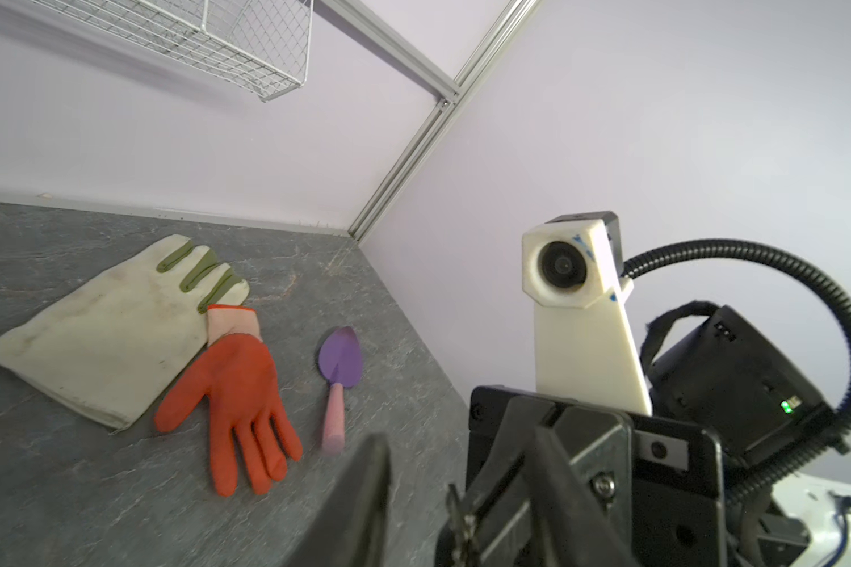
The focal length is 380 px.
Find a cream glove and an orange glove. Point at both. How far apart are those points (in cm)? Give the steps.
Cream glove: pixel (101, 350), depth: about 37.9 cm
Orange glove: pixel (234, 374), depth: about 43.7 cm
Offset across the image: about 10.8 cm
Depth offset = 43.7 - 37.9 = 5.8 cm
Total distance = sqrt(offset across the image^2 + depth offset^2) = sqrt(10.8^2 + 5.8^2) = 12.3 cm
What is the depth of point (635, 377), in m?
0.153
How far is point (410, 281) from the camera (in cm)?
86.4
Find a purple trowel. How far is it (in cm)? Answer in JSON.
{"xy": [339, 352], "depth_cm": 59.0}
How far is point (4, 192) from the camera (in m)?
0.435
